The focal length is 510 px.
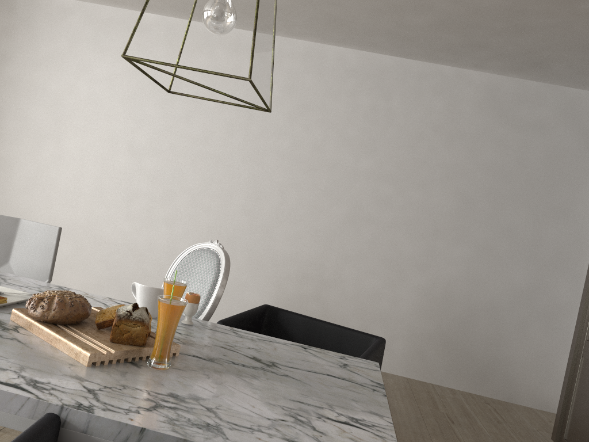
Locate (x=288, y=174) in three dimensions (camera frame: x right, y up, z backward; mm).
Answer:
(-47, 366, -3983)

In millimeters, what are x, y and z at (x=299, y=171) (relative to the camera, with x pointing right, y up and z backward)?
(43, 383, -3973)

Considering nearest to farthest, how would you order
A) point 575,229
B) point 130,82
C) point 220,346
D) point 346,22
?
1. point 220,346
2. point 346,22
3. point 575,229
4. point 130,82

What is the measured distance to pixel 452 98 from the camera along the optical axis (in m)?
3.86

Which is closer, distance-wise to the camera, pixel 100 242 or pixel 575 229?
pixel 575 229

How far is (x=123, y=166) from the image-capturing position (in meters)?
4.12

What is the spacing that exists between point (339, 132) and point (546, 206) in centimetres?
163

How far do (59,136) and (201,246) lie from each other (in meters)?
2.61

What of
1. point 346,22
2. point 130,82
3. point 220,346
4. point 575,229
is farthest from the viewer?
point 130,82

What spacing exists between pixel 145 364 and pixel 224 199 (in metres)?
2.89

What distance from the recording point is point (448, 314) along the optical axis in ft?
12.6

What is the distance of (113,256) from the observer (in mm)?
4117

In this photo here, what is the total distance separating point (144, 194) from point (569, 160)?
10.7ft

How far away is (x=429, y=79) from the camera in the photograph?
12.7ft

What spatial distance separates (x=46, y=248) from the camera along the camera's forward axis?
87.4 inches

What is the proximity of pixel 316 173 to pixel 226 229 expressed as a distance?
827mm

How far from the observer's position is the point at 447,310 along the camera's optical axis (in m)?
3.83

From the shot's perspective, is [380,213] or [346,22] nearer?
[346,22]

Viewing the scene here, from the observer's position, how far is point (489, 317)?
12.5 feet

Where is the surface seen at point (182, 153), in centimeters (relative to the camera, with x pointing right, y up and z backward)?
(-89, 54, -408)

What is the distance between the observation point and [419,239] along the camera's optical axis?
3867mm

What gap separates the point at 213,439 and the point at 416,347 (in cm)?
320
